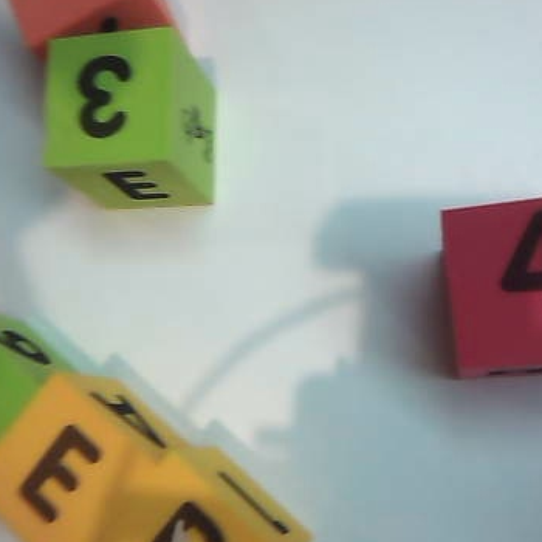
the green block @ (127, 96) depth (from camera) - 10.0in.
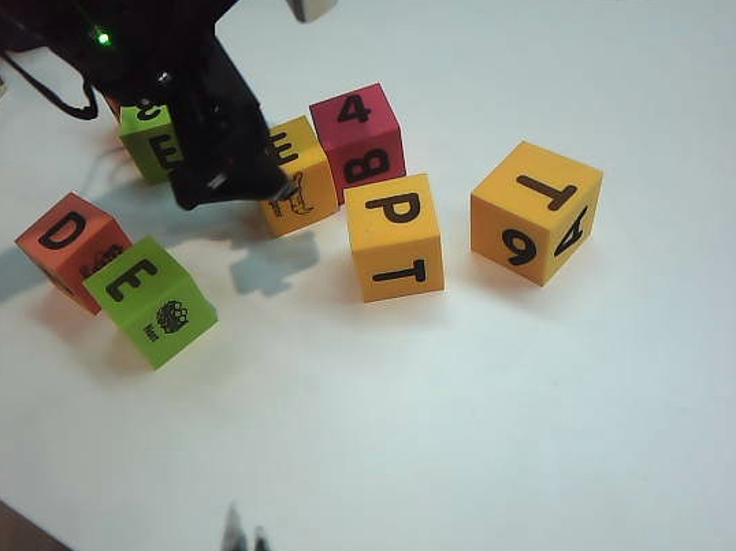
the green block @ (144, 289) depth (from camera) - 14.5in.
